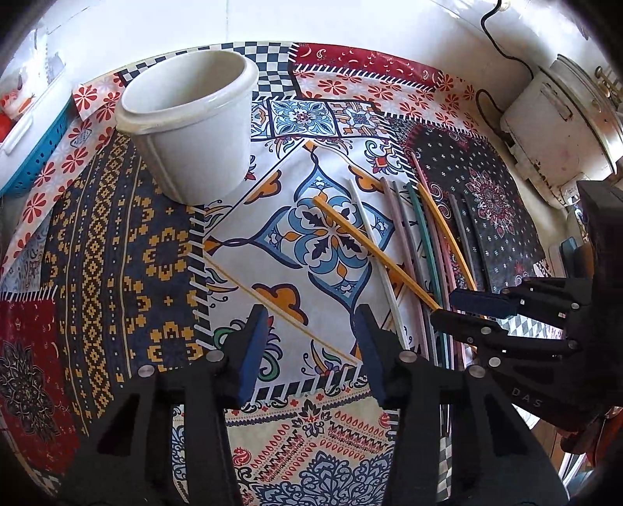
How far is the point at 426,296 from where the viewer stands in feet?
0.562

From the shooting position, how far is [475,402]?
49 mm

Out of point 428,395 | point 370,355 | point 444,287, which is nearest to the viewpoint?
point 428,395

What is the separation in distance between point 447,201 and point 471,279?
9.3 cm

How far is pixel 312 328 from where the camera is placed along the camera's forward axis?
156 mm

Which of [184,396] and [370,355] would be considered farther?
[370,355]

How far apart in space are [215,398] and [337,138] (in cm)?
23.7

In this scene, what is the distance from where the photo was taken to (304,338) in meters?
0.152

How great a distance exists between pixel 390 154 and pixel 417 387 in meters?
0.232

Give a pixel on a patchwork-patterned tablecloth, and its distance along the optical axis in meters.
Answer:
(117, 241), 0.146 meters

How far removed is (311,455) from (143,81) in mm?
279

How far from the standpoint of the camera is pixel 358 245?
0.185 metres

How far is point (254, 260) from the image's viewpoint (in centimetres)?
16.5

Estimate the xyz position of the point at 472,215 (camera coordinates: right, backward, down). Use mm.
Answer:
(181, -225, -40)

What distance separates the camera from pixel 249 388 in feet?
0.238

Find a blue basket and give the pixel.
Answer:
(35, 156)

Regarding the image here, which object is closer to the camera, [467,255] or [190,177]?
[190,177]

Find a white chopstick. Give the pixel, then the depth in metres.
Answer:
[385,283], 0.176 metres

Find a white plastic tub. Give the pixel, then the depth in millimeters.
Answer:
(195,117), 93 millimeters

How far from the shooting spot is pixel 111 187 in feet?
0.522

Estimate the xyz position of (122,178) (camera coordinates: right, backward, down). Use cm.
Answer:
(-17.8, -16.4, -6.8)
